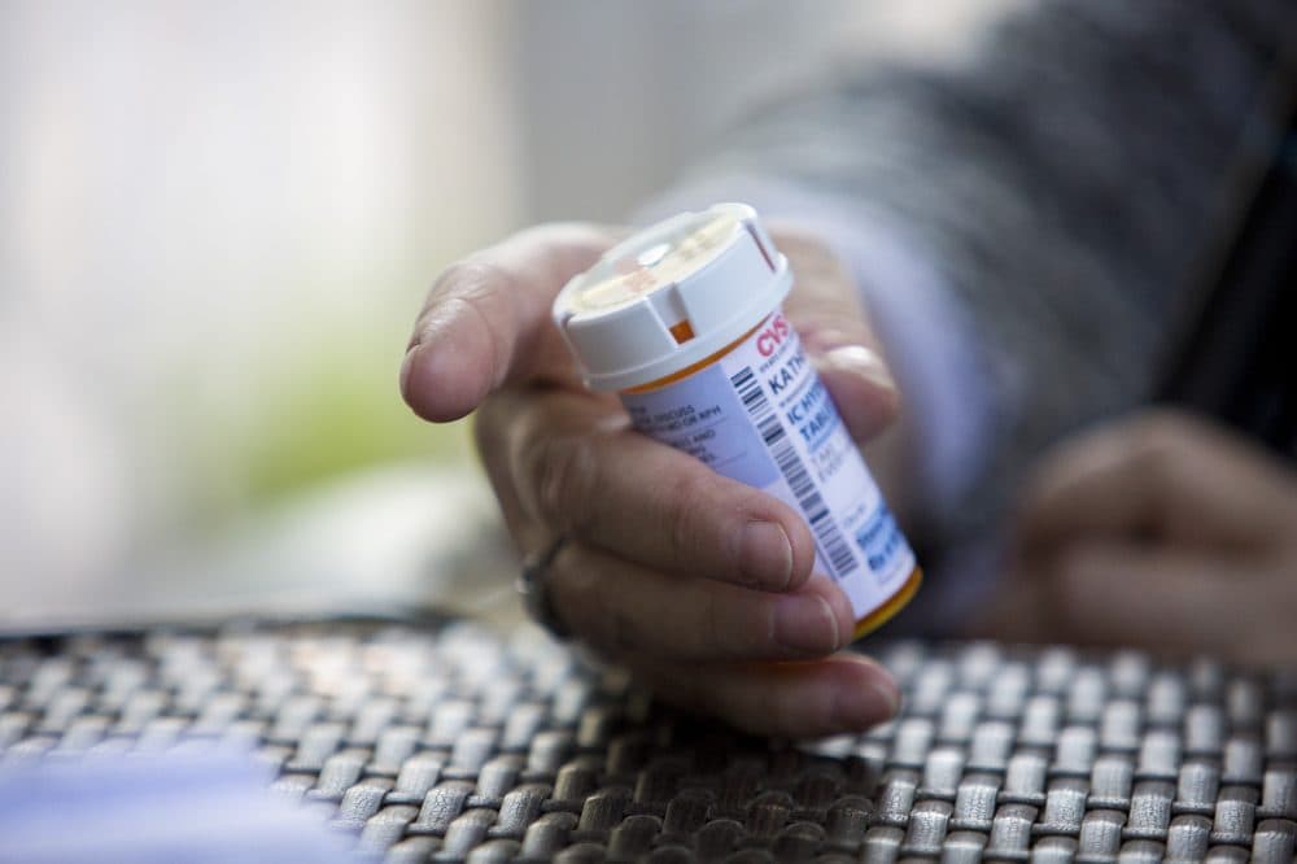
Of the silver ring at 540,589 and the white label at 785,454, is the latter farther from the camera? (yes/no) No.
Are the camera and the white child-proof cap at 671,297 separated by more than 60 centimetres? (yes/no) No.
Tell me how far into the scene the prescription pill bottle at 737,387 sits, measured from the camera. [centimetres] 30.9
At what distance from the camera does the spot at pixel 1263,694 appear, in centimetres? 34.4
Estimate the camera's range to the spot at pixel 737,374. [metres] 0.308
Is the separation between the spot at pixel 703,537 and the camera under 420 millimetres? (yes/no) Yes.
